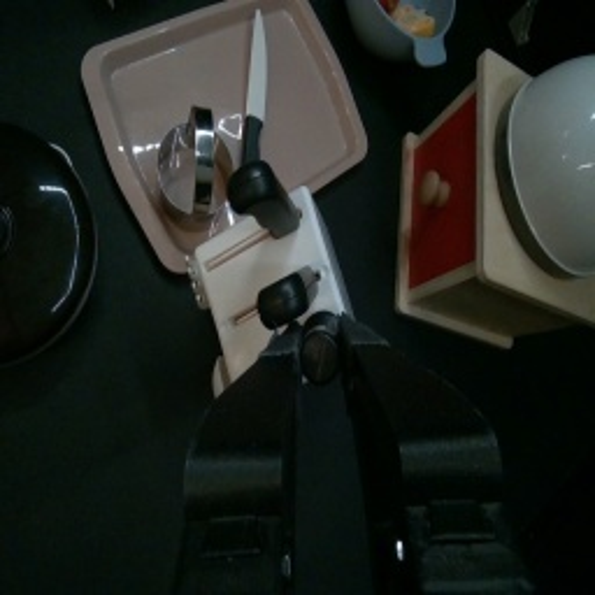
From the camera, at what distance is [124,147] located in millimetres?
255

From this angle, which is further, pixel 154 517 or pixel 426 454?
pixel 154 517

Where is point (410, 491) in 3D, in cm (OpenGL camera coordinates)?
(2.2, -2.9, -7.1)

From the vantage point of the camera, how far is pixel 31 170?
0.203m

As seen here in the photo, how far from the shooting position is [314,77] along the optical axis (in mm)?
344

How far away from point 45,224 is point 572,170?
0.315 metres

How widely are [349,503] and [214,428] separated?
0.748ft

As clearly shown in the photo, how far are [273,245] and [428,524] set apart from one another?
0.128 meters

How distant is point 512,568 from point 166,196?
23.6 cm

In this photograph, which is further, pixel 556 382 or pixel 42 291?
pixel 556 382

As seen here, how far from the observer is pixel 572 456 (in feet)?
1.240

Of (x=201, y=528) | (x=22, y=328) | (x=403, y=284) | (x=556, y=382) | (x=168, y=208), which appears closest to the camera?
(x=201, y=528)

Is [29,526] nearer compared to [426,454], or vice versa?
[426,454]

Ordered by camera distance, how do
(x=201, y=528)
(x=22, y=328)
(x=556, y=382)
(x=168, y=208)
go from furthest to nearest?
1. (x=556, y=382)
2. (x=168, y=208)
3. (x=22, y=328)
4. (x=201, y=528)

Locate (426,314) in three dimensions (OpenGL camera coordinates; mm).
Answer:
(115, -13, -330)

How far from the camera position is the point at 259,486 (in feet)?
0.230

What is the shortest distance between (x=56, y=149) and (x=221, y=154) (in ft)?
0.328

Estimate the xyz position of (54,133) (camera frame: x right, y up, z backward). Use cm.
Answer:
(-16.9, 8.4, -24.9)

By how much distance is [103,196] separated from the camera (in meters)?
0.253

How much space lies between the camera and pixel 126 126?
26.6 centimetres

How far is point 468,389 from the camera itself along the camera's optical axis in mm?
342

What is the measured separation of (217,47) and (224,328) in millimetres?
215

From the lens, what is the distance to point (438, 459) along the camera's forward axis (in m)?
0.071
